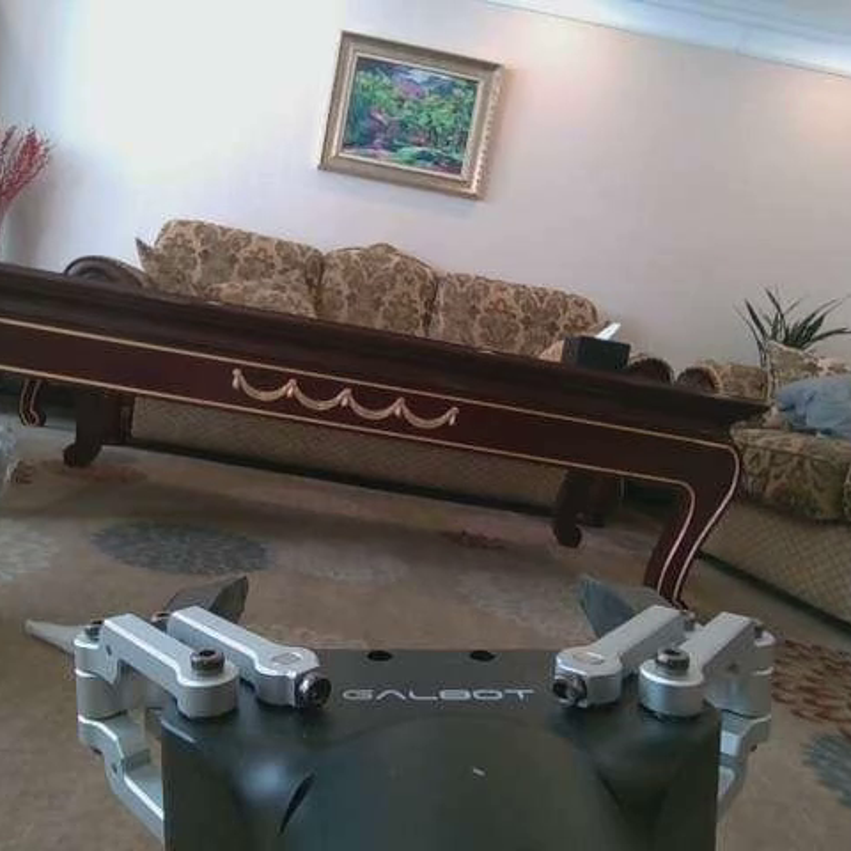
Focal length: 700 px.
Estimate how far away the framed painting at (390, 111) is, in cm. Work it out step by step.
Physical size ≈ 76.9 cm
Edges: (333, 100), (489, 130)
Size in the image = √((489 - 333)² + (130 - 100)²) = 159 px
Distance from the camera = focal length · physical size / size in the image = 700 · 76.9 / 159 = 338.6 cm
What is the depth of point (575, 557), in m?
2.00
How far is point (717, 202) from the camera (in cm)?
344.6
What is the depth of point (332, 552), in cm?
161.5
